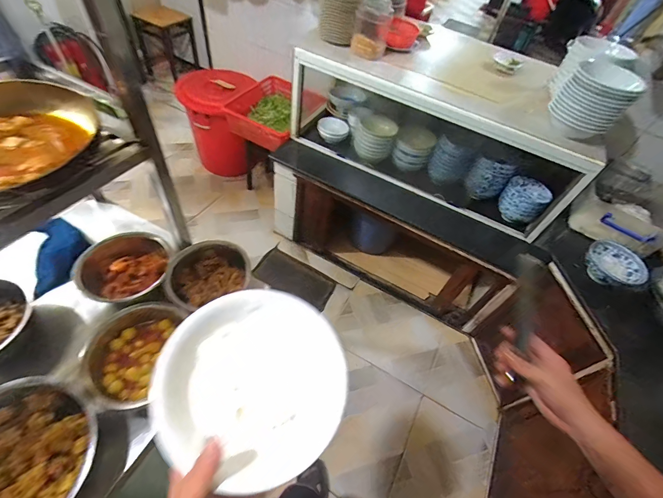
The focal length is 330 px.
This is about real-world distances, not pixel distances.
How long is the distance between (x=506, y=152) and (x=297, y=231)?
1.021 m

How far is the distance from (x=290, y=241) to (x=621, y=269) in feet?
4.483

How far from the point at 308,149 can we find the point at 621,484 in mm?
1472

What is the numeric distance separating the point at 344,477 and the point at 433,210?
1.105 m

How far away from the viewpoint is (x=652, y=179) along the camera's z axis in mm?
1295

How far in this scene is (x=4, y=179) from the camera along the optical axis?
1.582 ft

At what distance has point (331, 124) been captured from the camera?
1529mm

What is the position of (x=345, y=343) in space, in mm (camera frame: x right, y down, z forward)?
(64, 430, 1489)

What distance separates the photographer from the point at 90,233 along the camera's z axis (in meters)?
0.912

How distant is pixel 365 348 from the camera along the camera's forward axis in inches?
58.66

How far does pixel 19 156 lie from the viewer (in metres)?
0.522

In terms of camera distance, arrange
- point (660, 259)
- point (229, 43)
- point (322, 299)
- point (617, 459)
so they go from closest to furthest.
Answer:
point (617, 459)
point (660, 259)
point (322, 299)
point (229, 43)

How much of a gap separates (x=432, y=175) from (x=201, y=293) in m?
1.140

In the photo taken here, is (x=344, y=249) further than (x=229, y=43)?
No

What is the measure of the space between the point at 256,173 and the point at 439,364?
143.6cm

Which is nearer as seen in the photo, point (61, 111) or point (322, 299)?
point (61, 111)

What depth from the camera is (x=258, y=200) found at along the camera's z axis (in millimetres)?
1982

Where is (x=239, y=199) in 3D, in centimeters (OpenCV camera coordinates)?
(-56.7, -30.2, 201.3)

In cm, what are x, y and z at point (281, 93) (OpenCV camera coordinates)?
(-27.8, -85.6, 181.6)

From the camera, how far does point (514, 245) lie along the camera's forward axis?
1331mm

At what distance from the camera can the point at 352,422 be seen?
1.290m

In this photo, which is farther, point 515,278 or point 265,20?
point 265,20

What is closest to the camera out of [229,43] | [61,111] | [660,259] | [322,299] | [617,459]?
[617,459]
